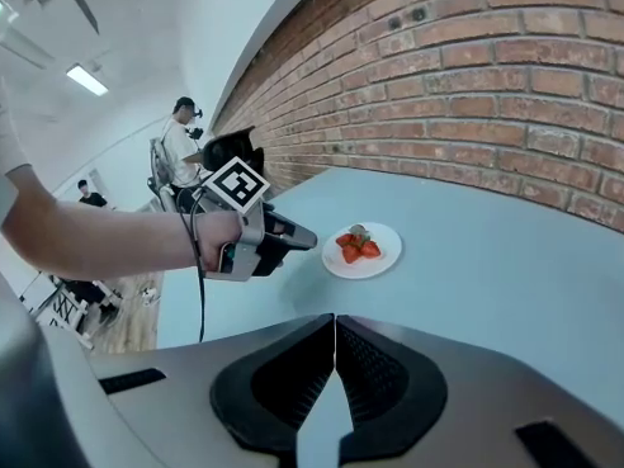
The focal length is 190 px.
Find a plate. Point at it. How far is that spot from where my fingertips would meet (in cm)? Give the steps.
Where the fingertips would meet: pixel (323, 309), depth: about 10.7 cm
Plate: pixel (365, 268), depth: about 31.6 cm
Forward = object depth - fingertip depth = 31.6 - 10.7 = 20.9 cm
Right of the fingertips: about 5.9 cm
Down from the fingertips: about 2.9 cm
Straight-line distance = sqrt(forward^2 + right^2 + down^2) = sqrt(20.9^2 + 5.9^2 + 2.9^2) = 21.9 cm
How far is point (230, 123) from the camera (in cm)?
205.2
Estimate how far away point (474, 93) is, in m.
0.319
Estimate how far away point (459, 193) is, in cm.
43.2
